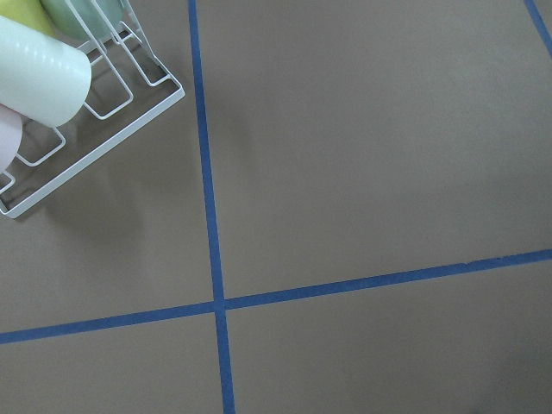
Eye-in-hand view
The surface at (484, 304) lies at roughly 14.5 inches from the camera.
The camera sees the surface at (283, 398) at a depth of 13.8 inches.
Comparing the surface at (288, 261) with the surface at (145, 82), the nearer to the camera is the surface at (288, 261).
